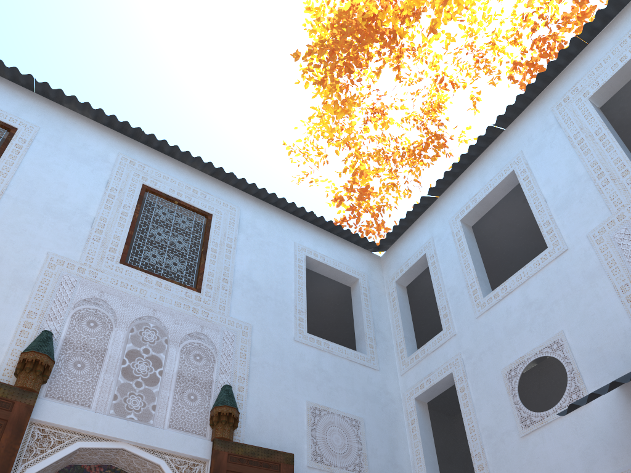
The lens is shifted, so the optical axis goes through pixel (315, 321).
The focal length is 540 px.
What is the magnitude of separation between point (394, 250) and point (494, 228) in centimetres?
109

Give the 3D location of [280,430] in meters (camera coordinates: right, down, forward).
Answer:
(-0.25, 0.80, 3.95)

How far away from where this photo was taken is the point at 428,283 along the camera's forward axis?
21.1ft

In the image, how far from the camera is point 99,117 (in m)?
4.78

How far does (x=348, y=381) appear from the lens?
4639 mm

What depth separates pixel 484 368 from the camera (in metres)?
4.14

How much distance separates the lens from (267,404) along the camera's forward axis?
4.01m

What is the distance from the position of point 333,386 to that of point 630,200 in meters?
2.52

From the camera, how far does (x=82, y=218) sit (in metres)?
4.06

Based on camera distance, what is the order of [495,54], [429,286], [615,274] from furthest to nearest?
[495,54] > [429,286] > [615,274]

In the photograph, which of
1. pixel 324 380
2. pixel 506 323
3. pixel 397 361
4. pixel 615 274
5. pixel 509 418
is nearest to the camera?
pixel 615 274

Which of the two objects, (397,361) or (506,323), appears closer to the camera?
(506,323)

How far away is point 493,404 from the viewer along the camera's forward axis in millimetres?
3943

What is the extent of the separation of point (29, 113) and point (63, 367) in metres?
2.36

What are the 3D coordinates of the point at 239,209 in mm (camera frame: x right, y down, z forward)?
(-724, -1067, 5138)

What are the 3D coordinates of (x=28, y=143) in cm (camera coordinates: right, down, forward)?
(-222, -138, 417)

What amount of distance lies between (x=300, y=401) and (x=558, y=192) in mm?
2530

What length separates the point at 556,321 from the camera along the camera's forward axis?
3.70m

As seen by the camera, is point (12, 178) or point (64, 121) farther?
point (64, 121)

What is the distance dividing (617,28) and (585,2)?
3671 mm

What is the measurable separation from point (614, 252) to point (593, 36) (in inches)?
82.2

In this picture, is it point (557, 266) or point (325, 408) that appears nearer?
point (557, 266)

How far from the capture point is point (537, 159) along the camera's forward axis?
173 inches
